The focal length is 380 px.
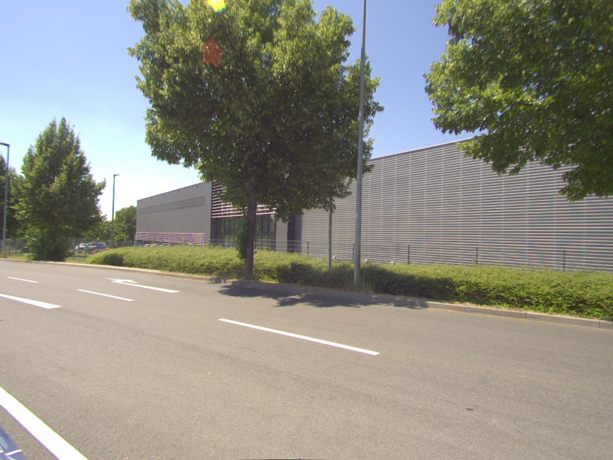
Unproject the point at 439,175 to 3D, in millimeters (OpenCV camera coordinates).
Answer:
(8477, -3379, 24989)

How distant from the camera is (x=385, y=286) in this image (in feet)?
43.9

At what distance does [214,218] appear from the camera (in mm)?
52045

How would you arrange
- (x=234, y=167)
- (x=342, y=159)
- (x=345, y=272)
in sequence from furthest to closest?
1. (x=345, y=272)
2. (x=234, y=167)
3. (x=342, y=159)

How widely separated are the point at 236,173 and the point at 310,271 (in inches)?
195

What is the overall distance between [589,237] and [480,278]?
33.9 ft

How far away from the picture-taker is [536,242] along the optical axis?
2031 centimetres

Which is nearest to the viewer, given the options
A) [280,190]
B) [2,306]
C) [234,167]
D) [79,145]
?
[2,306]

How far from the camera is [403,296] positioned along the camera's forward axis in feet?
41.4

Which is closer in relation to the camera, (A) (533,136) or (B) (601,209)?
(A) (533,136)

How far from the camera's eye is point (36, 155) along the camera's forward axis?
2316cm

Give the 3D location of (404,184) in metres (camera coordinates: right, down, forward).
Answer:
(6.78, -3.12, 27.11)

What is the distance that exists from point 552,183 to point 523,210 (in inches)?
72.6

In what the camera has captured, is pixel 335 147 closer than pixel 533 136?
No

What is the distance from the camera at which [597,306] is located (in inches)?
397

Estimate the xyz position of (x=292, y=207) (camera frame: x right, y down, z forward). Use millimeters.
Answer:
(-545, -863, 15228)

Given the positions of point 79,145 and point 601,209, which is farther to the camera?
point 79,145

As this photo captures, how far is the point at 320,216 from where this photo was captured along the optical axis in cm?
3424

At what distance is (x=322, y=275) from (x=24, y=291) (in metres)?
9.84

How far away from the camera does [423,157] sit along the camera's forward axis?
1015 inches

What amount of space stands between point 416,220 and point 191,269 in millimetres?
15109

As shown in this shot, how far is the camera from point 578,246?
61.8 ft

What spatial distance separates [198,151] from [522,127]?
29.3 ft
